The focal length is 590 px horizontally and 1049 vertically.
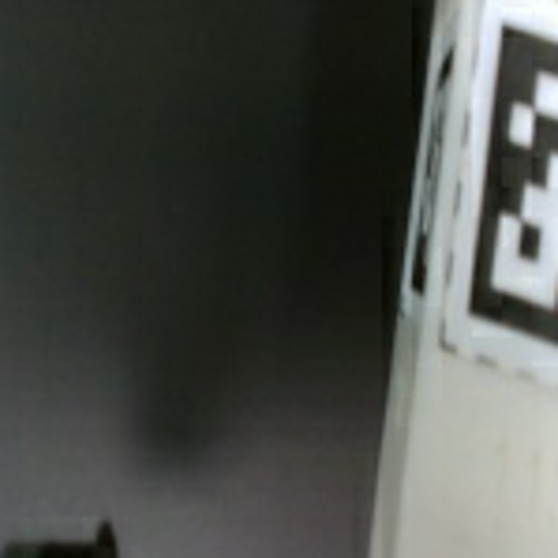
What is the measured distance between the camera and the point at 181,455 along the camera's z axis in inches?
4.17

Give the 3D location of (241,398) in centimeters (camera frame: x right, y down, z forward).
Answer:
(-0.7, 1.2, 10.4)

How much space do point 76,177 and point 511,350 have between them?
75 mm

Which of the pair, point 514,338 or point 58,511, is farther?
point 58,511

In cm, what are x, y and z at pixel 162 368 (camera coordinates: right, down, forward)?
(-2.0, 0.9, 10.6)

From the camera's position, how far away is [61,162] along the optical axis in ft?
0.35

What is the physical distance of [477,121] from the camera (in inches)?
2.68

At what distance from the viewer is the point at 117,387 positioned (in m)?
0.11

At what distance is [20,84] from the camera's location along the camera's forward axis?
0.11 meters

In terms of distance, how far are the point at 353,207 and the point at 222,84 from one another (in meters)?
0.03

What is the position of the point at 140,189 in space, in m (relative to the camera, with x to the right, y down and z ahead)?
(-0.024, -0.009, 0.106)

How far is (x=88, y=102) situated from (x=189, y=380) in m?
0.03

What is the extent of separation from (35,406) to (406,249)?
0.07 metres

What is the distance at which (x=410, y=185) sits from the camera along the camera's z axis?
10.0cm

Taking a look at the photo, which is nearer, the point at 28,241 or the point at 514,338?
the point at 514,338

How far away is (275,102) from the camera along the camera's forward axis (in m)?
0.10

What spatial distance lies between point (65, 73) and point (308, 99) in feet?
0.14

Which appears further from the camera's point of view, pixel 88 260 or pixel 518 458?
pixel 88 260

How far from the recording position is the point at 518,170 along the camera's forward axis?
0.222ft

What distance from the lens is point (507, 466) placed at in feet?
0.22

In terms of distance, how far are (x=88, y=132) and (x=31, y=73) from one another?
1.1cm
